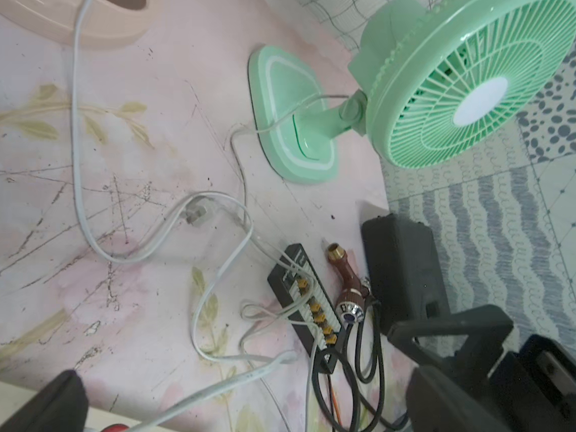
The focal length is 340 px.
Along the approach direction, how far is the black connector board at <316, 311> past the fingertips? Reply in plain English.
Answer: The along-axis distance from the fingertips to the black connector board at <316, 311> works out to 10.2 inches.
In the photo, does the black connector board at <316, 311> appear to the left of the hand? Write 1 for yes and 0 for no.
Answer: 0
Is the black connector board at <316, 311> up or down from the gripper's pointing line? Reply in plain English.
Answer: For pointing at the black connector board at <316, 311>, the required vertical shift in the gripper's own frame is down.
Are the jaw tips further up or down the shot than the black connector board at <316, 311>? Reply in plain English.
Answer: In the shot, the jaw tips appear further down.
